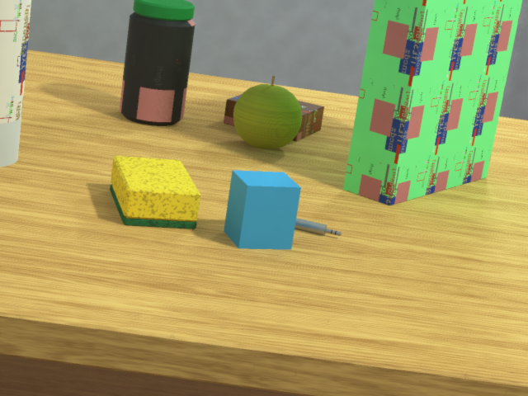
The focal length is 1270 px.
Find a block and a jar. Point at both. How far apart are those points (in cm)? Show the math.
Block: pixel (261, 209), depth ≈ 99.0 cm
Jar: pixel (157, 62), depth ≈ 129.4 cm
Gap in the image plane ≈ 18.2 cm
Depth gap = 129.4 − 99.0 = 30.4 cm
Total distance = √(gap in the image plane² + depth gap²) = √(18.2² + 30.4²) = 35.4 cm
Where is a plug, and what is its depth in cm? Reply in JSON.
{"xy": [314, 228], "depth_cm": 105.2}
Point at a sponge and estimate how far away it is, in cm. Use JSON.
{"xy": [154, 193], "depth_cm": 100.5}
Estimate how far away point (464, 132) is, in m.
1.24
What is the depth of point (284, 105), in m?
1.26
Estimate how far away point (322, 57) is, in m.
4.30
